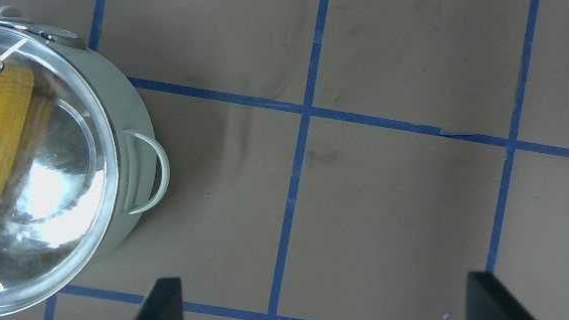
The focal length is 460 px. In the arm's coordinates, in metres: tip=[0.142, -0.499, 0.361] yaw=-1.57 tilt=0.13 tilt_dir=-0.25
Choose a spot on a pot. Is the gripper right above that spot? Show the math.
Pot: at (133, 113)
Spot straight below the gripper: (288, 174)
Gap right in the image ≈ -0.147 m
Gap up in the image ≈ 0.068 m
Image right, in the arm's axes = (cos(yaw), sin(yaw)) = (cos(-1.57), sin(-1.57)) = (0.001, -1.000)
Image up, in the arm's axes = (-sin(yaw), cos(yaw)) = (1.000, 0.001)
Move = gap right · image right + gap up · image up = -0.147 · (0.001, -1.000) + 0.068 · (1.000, 0.001) = (0.068, 0.147) m
Target = tip + move = (0.142, -0.499) + (0.068, 0.147) = (0.210, -0.352) m
Distance to move = √(0.068² + 0.147²) = 0.162 m
Lined up (within 0.02 m)? 0.162 ≥ 0.02, so no
